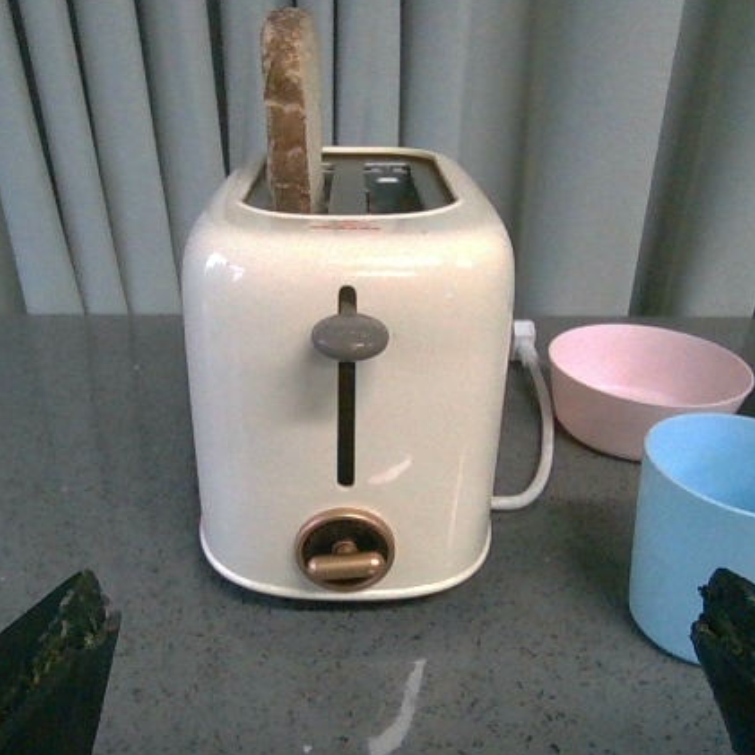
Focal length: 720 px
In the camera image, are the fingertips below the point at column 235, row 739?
no

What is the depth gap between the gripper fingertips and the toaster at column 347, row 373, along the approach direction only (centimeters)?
13.5cm

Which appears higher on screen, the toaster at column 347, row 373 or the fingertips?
the toaster at column 347, row 373

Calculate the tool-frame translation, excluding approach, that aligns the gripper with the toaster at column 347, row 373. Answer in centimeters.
left by 0.2cm; down by 3.2cm

